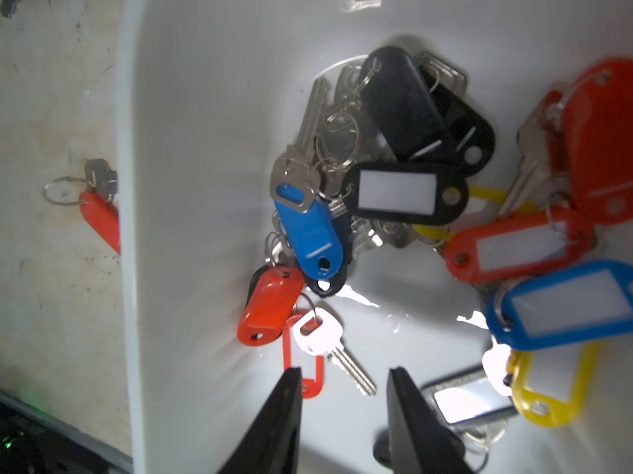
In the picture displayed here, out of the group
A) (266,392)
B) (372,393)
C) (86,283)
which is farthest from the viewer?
(86,283)

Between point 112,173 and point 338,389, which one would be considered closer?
point 338,389

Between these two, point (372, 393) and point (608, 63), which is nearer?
point (608, 63)

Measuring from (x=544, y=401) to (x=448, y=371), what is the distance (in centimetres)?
3.5

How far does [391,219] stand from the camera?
105 mm

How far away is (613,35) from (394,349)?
5.26 inches

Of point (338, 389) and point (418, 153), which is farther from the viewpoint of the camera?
point (338, 389)

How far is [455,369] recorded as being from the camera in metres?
0.12

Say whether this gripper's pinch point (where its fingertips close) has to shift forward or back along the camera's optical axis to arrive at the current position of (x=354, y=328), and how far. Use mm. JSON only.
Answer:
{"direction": "forward", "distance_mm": 37}

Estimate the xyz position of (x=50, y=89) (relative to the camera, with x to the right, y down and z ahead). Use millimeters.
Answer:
(-160, -84, 170)

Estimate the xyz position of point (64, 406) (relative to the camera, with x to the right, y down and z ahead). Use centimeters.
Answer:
(-22.9, 14.4, 26.0)

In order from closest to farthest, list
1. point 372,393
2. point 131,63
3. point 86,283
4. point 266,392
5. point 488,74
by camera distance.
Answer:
point 131,63, point 488,74, point 372,393, point 266,392, point 86,283

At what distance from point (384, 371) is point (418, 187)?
0.285 ft

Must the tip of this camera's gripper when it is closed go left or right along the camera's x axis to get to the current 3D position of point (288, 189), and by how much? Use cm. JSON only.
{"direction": "left", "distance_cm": 1.9}

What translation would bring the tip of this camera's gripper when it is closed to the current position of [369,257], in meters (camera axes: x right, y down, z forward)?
(0.018, -0.040, 0.026)

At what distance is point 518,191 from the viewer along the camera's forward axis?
0.308ft

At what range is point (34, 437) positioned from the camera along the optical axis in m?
0.27

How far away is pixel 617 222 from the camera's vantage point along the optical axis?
83 mm

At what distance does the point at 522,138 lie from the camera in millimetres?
90

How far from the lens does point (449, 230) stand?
105 millimetres

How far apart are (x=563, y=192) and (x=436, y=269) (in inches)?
2.00

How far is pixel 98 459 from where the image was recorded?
255 millimetres

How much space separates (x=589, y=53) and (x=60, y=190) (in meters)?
0.28

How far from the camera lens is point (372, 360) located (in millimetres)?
133

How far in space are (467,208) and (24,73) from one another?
26.4 cm

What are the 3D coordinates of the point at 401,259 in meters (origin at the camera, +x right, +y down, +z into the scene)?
(0.039, 0.009, 0.117)

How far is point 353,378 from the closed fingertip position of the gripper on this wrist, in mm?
49
